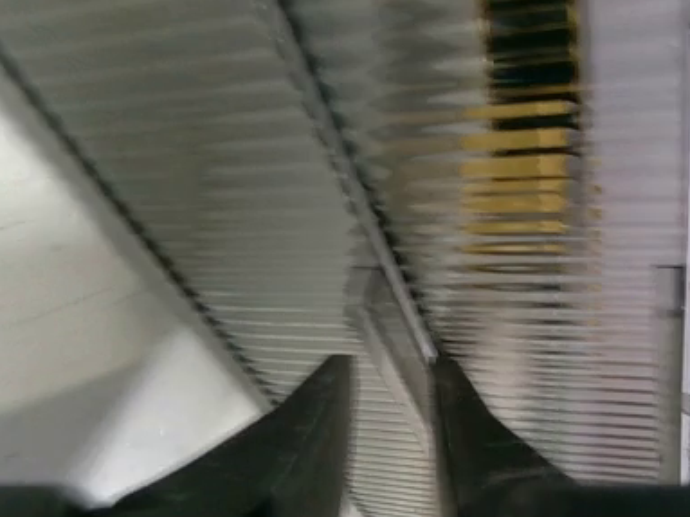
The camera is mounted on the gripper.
Query: How far are the drawer handle at pixel (386, 321) and the spot at (613, 175) from each other (centimeters)? Leave out the unit.
Result: 5.3
Query: How far are the spot at (382, 346) and the spot at (154, 110) from each other (centimeters)? Leave out the unit.
Result: 6.0
Query: How far are the spot at (101, 83) and the spot at (17, 298) from each other (centimeters)? Leave out the unit.
Result: 4.1
Query: How far are the spot at (215, 298) and the spot at (229, 173) from each other (centimeters)? Leave out the unit.
Result: 4.5
Query: What distance is the spot at (154, 110) from the camera at (centimeters)? Leave out the unit.
Result: 11.2
Query: What's the range from the camera to the drawer handle at pixel (386, 321) (centimeters)? Leave out the unit.
Result: 13.3
Query: what depth is the spot at (229, 173) at
(Unit: centimeters) Leave out the unit.
Result: 11.8
Query: Guess how far the spot at (613, 175) is from the lens. (Unit: centimeters) Leave out the unit.
Result: 9.5
